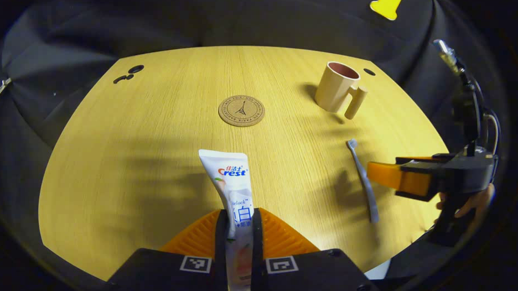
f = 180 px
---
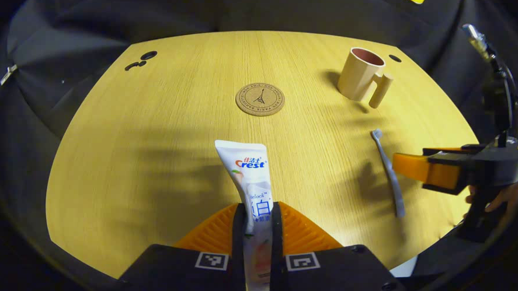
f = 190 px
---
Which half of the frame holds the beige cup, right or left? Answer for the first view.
Right
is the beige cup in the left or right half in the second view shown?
Right
